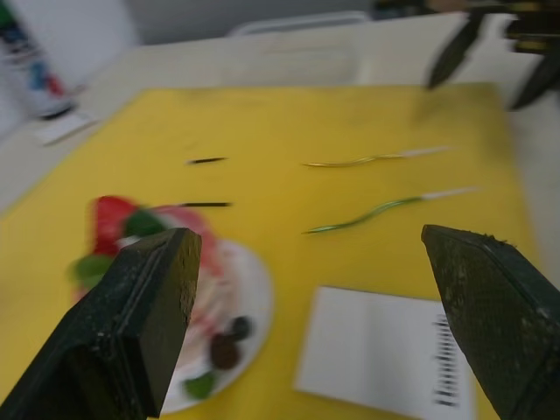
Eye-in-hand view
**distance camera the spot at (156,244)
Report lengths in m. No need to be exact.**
0.08

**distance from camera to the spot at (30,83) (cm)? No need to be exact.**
55

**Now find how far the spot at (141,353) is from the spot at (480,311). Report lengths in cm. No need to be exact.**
7

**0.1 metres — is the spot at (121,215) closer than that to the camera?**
no

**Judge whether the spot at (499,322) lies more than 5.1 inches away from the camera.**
no

